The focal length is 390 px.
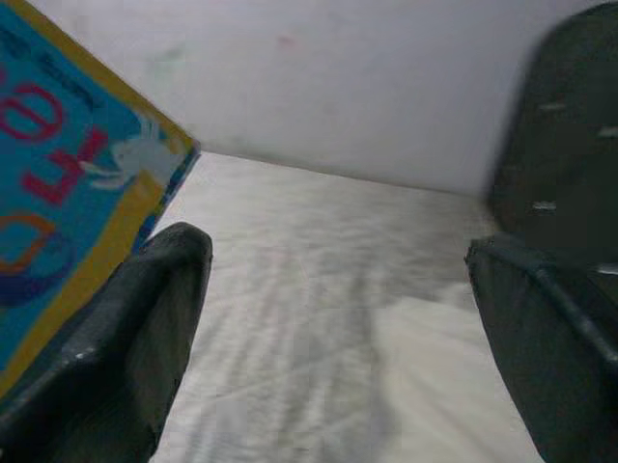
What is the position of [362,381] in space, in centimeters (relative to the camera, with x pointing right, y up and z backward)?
(8.0, -23.1, -58.8)

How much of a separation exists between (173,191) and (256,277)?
586mm

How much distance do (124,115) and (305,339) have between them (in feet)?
1.713

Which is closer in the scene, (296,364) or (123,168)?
(123,168)

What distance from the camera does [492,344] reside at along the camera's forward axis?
0.299 feet

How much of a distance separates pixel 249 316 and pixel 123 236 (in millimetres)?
516

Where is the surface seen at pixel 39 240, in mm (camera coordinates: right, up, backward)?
(-112, -5, -161)

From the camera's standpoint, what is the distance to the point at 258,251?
0.863 m

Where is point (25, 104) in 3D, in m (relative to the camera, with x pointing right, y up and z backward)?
(-0.120, 0.052, -0.166)

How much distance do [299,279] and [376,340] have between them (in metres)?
0.204

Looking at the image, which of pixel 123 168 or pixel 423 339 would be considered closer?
pixel 123 168

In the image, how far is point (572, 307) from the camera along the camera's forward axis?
6.5 centimetres

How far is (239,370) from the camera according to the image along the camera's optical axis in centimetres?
57.6

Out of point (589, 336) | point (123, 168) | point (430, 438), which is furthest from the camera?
point (430, 438)

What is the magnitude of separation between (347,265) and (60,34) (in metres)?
0.725

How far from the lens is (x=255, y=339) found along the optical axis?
2.087 ft

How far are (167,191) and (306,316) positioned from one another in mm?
528

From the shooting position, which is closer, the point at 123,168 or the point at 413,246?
the point at 123,168

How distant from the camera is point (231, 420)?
505 mm

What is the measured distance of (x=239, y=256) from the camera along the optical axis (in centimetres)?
83.9

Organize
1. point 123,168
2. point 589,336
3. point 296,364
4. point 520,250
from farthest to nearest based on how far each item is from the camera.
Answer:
1. point 296,364
2. point 123,168
3. point 520,250
4. point 589,336

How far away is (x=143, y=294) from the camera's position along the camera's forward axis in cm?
6.5

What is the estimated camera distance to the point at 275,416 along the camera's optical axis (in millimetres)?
520
